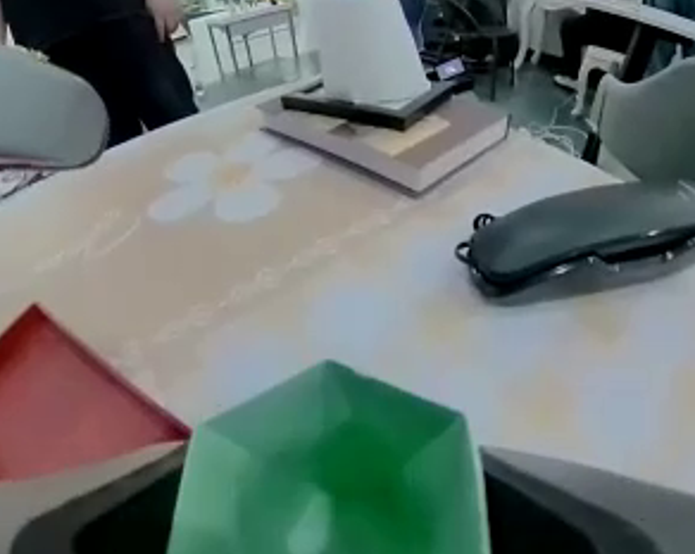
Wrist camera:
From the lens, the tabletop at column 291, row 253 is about 251 millimetres away.
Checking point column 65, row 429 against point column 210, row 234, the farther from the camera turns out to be point column 210, row 234.
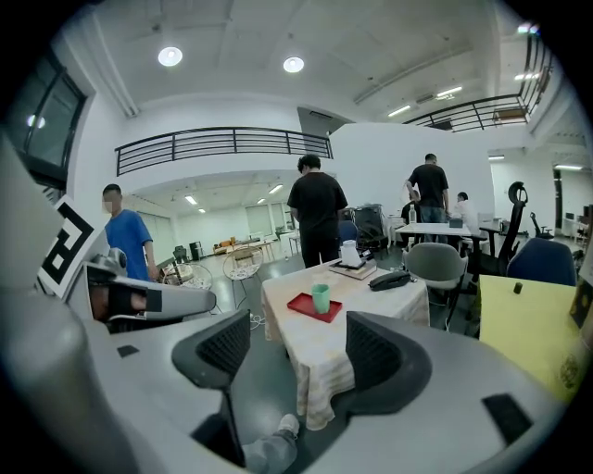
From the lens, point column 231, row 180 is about 3241 millimetres away.
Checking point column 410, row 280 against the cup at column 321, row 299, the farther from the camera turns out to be point column 410, row 280.
